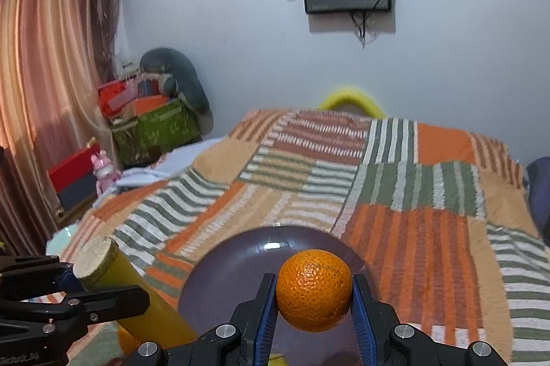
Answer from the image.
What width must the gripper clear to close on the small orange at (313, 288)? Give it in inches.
1.2 inches.
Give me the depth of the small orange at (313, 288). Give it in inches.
3.9 inches.
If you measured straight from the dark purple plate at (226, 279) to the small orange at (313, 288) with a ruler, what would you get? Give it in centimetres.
19.2 centimetres.
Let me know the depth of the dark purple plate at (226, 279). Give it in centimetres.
26.3 centimetres.
